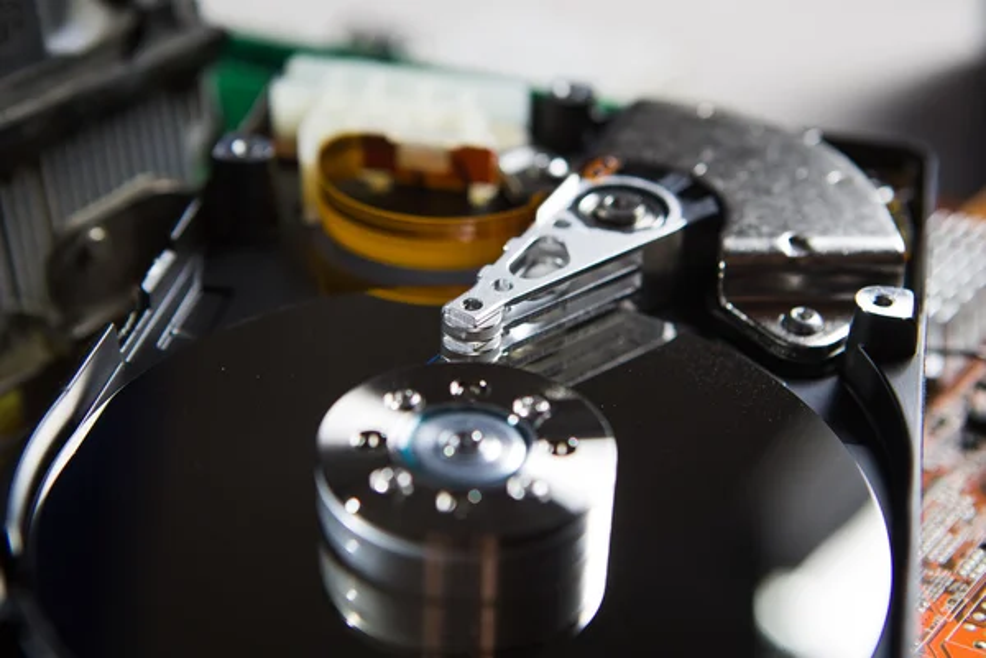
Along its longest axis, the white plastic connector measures 1.3 inches.
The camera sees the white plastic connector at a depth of 9.1 inches.
